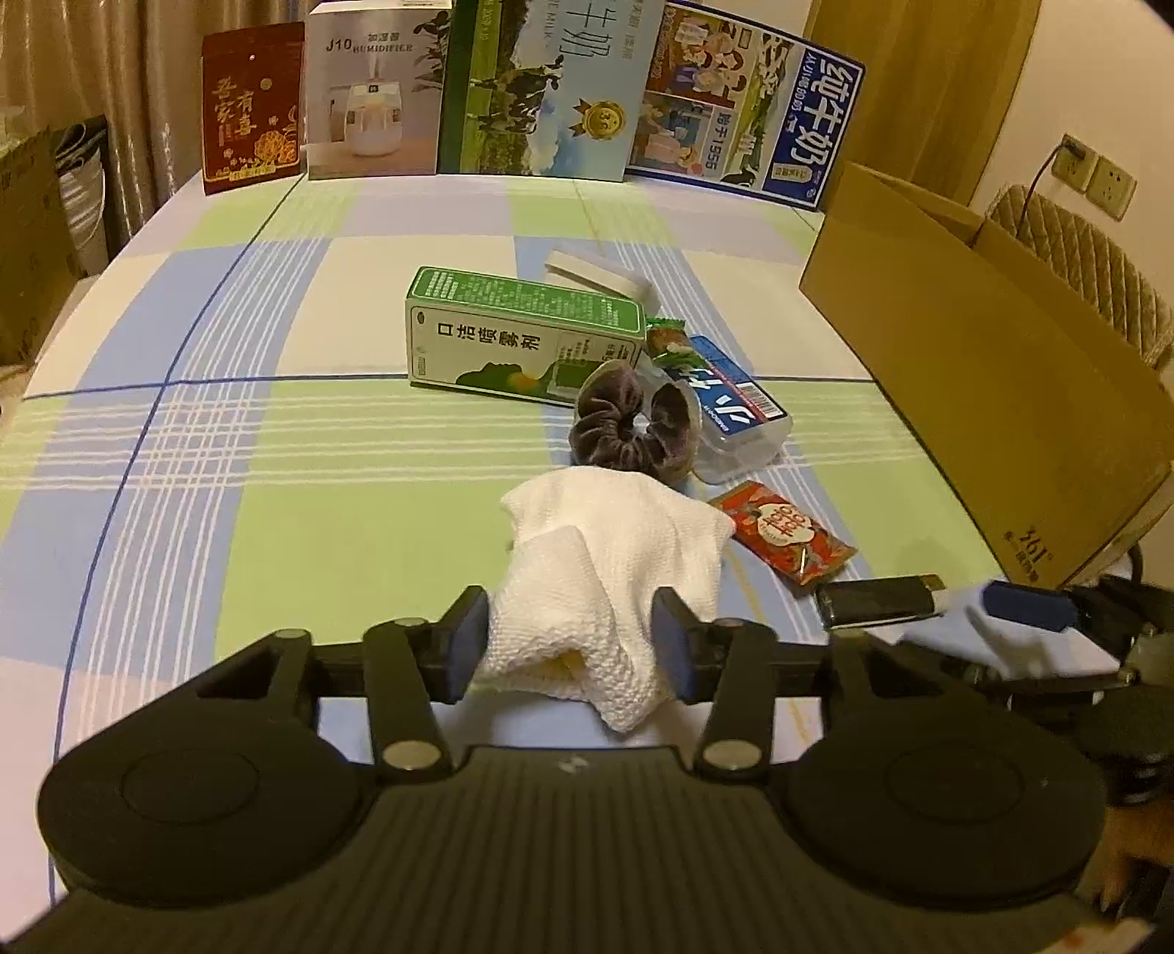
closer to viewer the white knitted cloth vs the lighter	white knitted cloth
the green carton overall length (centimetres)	11.4
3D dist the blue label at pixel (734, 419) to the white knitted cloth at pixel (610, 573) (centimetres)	12.7
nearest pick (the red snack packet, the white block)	red snack packet
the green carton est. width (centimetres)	5.9
